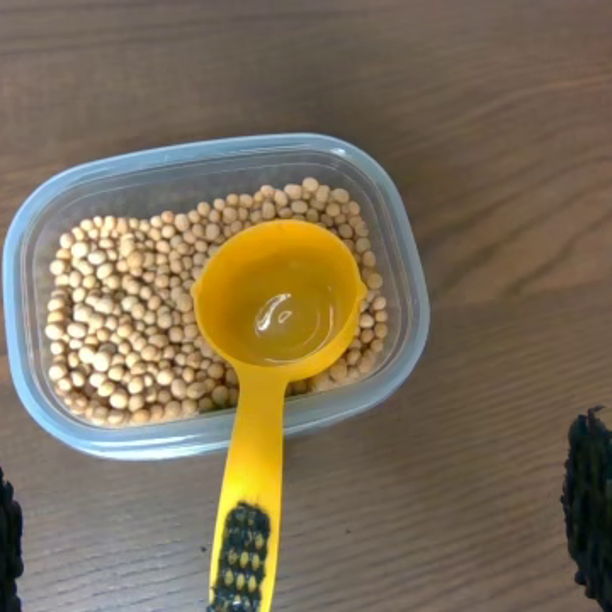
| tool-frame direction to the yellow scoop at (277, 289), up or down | down |
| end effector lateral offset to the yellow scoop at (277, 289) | 2 millimeters to the right |
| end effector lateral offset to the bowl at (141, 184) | 55 millimeters to the left |
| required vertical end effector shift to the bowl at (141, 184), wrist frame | 20 millimeters up |
